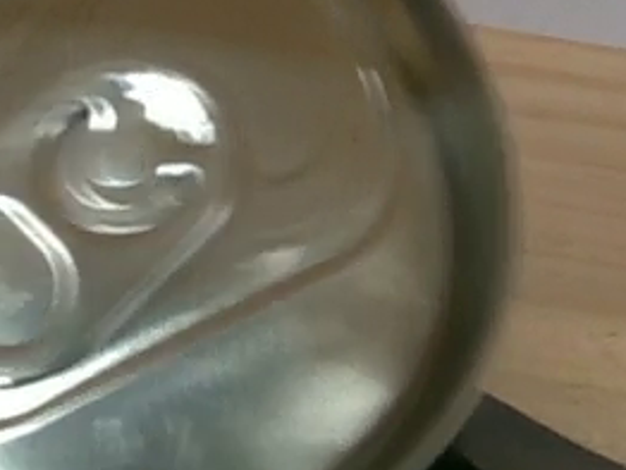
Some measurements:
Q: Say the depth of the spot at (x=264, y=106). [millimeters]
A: 83 millimeters
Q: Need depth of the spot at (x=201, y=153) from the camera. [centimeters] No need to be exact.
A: 8 centimeters
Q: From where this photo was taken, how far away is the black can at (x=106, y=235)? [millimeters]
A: 78 millimeters
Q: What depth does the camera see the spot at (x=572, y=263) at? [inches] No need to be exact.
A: 10 inches
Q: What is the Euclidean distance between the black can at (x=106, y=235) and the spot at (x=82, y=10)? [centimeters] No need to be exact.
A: 2 centimeters
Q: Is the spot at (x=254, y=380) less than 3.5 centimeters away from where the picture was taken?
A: nope
